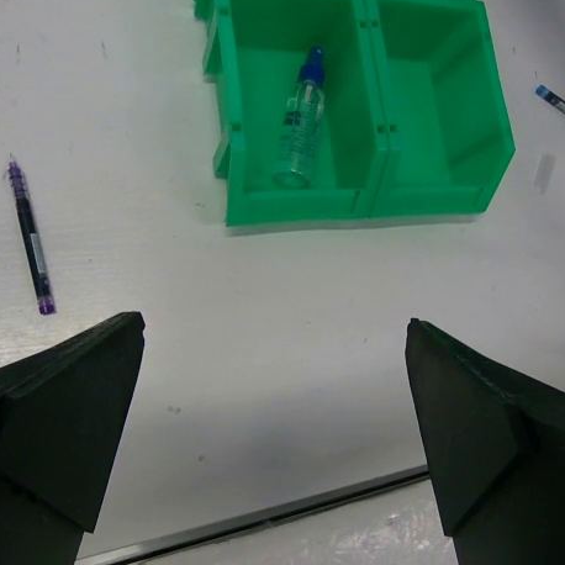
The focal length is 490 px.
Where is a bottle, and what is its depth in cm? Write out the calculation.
Position in the image: (295, 164)
Edges: (285, 113), (320, 120)
Size in the image = √((320 - 285)² + (120 - 113)²) = 36 px
Real size ≈ 3.0 cm
Depth = focal length · real size / size in the image = 490 · 3.0 / 36 = 40.8 cm
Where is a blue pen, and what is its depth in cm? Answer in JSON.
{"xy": [544, 93], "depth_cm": 53.6}
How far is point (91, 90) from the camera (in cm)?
38.6
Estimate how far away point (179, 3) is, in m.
0.427
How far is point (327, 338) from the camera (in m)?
0.400
